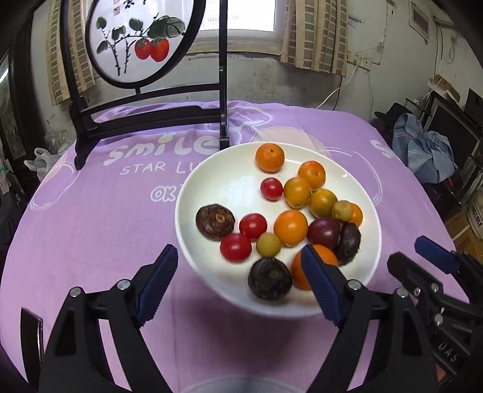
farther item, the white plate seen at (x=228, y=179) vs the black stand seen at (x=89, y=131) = the black stand
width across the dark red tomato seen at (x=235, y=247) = 3 cm
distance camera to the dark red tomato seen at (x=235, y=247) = 17 cm
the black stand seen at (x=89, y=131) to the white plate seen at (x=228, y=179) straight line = 37 cm
